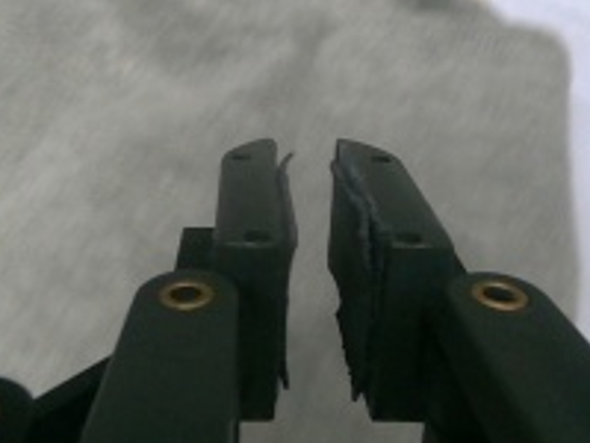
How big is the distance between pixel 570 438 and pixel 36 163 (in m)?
0.15

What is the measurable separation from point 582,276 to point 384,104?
0.212ft

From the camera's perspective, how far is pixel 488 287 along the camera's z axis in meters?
0.08

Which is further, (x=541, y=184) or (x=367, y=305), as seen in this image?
(x=541, y=184)

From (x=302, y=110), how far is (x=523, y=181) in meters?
0.06

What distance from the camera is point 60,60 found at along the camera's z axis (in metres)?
0.18

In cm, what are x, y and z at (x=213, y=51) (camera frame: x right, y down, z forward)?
(-2.3, -4.8, 17.6)

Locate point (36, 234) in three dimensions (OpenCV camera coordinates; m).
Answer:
(-0.065, 0.003, 0.158)

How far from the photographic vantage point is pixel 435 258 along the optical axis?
0.263 ft

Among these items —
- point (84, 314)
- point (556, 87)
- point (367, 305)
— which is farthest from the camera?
point (556, 87)

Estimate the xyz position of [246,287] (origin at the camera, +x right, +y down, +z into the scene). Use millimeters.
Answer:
(-6, 8, 80)

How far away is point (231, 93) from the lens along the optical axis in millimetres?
170

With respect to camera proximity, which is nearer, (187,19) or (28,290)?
(28,290)

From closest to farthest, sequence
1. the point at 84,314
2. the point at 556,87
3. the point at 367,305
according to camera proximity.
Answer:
the point at 367,305
the point at 84,314
the point at 556,87

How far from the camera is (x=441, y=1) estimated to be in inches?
7.42

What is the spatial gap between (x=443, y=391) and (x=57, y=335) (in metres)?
0.10

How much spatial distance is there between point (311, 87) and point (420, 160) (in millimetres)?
35

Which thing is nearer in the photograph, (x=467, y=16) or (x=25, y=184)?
(x=25, y=184)

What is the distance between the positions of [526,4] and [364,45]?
2.22 inches

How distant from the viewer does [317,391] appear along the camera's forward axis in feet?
0.42

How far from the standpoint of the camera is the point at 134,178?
0.537 ft

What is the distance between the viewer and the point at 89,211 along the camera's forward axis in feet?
0.53

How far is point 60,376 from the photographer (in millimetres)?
138
